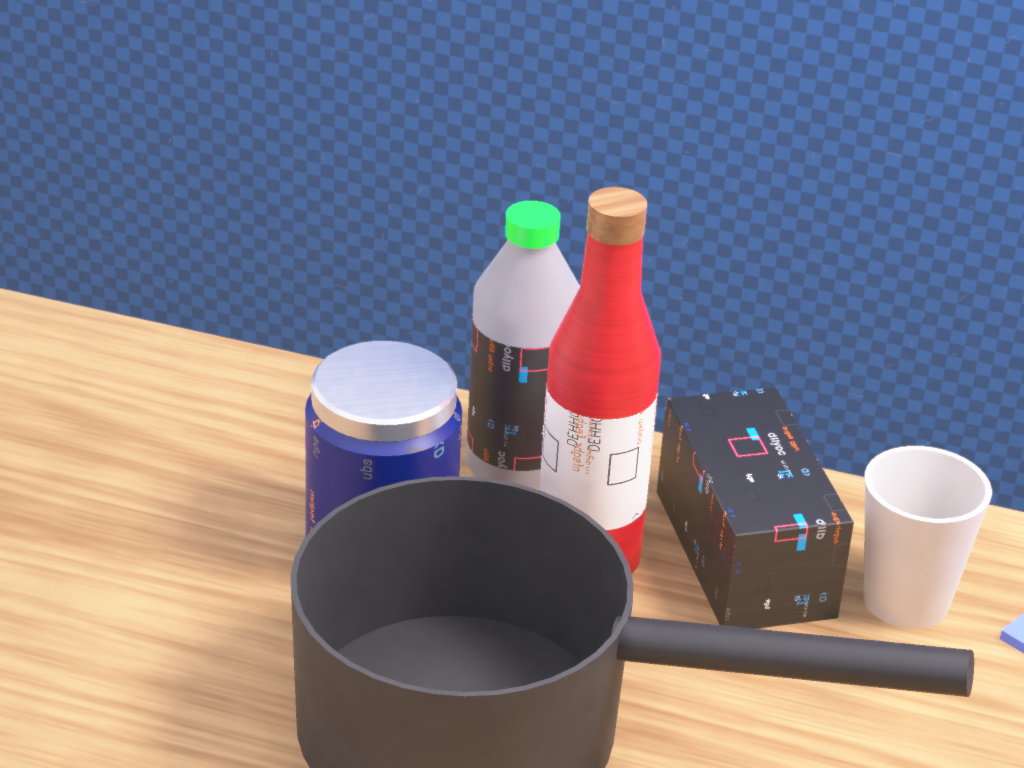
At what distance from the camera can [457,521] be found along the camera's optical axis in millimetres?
1243

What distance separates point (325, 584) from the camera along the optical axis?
3.982ft

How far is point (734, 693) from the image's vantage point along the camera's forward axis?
4.077 feet

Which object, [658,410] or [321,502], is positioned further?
[658,410]

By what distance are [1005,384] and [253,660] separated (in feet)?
2.373

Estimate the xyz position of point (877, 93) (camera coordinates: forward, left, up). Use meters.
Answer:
(1.647, -0.257, 0.204)

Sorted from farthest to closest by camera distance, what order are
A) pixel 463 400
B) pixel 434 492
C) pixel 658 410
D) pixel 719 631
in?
pixel 658 410 > pixel 463 400 > pixel 434 492 > pixel 719 631

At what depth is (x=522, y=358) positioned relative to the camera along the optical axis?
4.348 ft

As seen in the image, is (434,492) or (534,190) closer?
(434,492)

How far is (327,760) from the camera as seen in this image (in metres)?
1.157

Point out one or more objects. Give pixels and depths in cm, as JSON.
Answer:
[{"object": "bottle", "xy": [516, 345], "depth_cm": 132.1}, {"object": "box", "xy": [753, 509], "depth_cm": 126.2}]

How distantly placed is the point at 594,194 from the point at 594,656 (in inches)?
9.64

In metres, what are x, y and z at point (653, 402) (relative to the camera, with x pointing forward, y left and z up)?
(1.259, -0.076, -0.010)

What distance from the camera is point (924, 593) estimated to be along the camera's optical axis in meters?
1.275

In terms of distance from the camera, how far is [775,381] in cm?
180.3

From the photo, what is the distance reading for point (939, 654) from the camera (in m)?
1.089

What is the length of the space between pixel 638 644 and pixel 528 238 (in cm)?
27.0

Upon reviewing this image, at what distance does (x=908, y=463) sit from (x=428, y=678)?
0.292 meters
